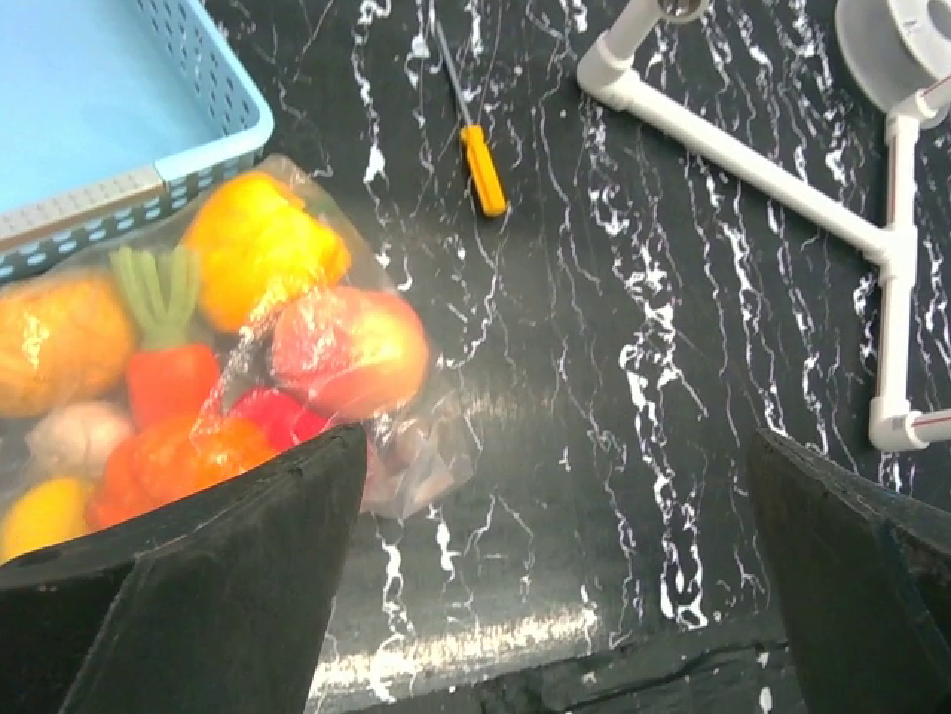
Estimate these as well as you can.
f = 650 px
Which of the image's two halves, right or left, should you print if you want the part of the bag located at (219,335) in the print?
A. left
B. right
Answer: A
To slide the bag located at (219,335) toward the centre of the photo, which side of it should I push, left or right?
A. right
B. left
Answer: B
